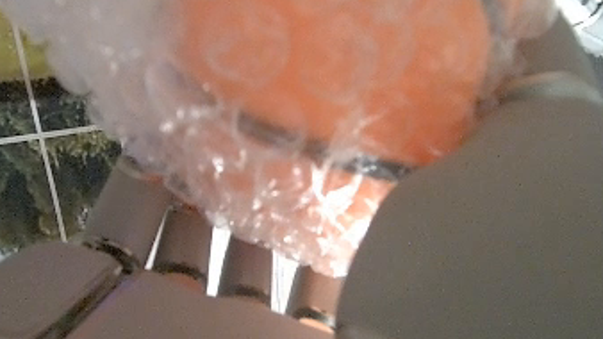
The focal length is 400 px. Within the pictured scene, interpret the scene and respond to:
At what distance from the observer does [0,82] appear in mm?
369

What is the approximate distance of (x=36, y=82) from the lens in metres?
0.387

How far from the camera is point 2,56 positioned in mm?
374

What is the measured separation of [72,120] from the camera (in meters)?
0.400

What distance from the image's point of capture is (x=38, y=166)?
0.383m

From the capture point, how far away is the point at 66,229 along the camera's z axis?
0.392 metres

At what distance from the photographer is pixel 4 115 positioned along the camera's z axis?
36.6 centimetres
